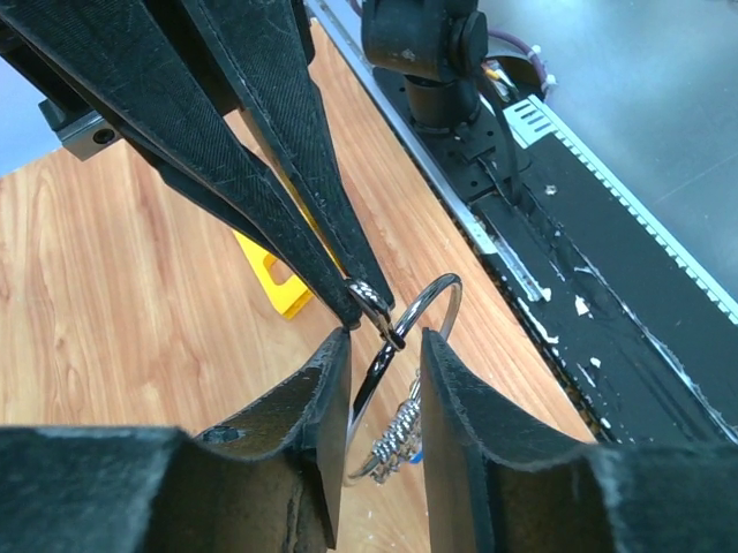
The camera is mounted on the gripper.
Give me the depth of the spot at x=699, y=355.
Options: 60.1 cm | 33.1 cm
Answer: 33.1 cm
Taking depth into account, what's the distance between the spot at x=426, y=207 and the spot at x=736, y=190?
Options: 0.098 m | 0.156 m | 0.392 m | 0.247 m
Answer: 0.247 m
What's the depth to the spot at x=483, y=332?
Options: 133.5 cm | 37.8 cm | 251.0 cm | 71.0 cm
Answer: 37.8 cm
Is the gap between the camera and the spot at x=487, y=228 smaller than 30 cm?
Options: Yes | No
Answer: No
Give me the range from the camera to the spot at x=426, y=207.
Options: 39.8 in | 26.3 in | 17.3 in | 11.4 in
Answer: 17.3 in
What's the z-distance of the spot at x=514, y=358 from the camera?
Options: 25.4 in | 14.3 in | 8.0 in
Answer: 14.3 in
